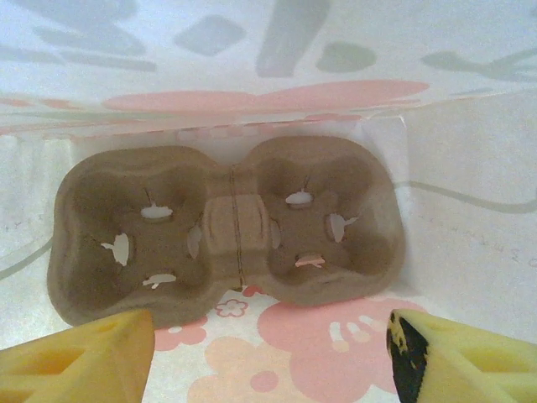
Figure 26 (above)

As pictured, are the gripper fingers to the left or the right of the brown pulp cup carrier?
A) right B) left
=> A)
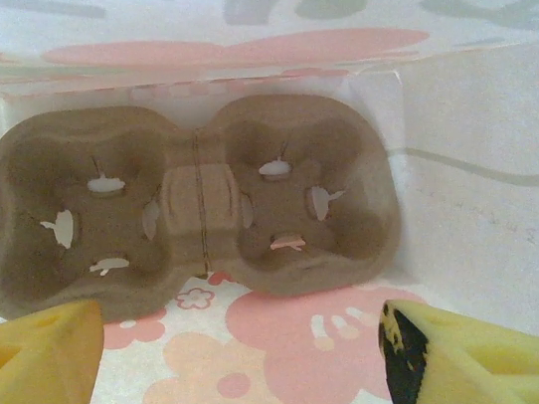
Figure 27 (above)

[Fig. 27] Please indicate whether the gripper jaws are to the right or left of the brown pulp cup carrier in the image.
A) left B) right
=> B)
